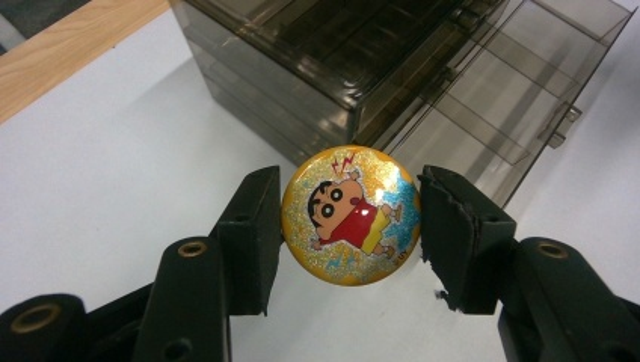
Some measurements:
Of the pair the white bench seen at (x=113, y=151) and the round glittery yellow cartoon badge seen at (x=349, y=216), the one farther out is the white bench.
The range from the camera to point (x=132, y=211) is 229 mm.
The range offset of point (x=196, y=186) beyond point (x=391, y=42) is 83 mm.
